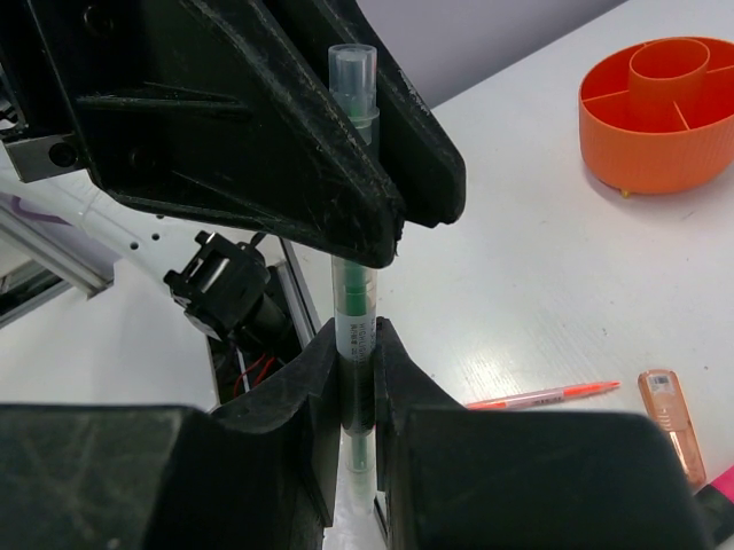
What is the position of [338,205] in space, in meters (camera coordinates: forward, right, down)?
(0.076, -0.006, -0.011)

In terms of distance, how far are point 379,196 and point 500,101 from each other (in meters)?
0.64

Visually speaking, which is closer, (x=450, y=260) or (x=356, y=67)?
(x=356, y=67)

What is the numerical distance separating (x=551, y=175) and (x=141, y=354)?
559mm

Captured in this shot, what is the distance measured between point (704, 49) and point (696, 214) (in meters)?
0.15

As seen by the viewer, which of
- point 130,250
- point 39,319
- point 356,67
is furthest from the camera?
point 39,319

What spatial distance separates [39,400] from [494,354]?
1.960 ft

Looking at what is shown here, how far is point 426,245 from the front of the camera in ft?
1.74

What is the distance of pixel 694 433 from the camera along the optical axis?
329mm

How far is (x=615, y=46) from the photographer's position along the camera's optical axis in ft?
2.05

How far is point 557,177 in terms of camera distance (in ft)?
1.71

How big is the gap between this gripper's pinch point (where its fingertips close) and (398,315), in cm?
33.7

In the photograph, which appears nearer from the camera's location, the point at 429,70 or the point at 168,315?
the point at 168,315

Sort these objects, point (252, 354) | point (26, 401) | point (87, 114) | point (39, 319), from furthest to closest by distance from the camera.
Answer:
point (39, 319)
point (26, 401)
point (252, 354)
point (87, 114)

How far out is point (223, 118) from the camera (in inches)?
3.42

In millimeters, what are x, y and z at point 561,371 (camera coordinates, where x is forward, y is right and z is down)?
(390, 161, 87)

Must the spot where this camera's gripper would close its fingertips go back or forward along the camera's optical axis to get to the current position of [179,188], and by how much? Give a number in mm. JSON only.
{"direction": "back", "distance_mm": 45}

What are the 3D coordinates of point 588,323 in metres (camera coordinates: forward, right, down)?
(0.406, 0.192, 0.047)

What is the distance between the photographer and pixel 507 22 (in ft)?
2.28

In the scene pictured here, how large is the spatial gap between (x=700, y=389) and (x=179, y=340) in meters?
0.55

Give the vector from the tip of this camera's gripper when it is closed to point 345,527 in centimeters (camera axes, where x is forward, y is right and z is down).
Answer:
(22.4, -2.0, 19.5)

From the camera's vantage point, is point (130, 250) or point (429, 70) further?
point (429, 70)

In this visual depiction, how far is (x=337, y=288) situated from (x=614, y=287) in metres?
0.39

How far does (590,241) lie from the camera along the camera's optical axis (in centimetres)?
45.6

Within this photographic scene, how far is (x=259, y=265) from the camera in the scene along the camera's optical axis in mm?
432

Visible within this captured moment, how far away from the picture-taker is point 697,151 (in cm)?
39.3

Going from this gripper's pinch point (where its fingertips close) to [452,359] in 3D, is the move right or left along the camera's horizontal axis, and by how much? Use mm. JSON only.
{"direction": "right", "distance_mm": 78}
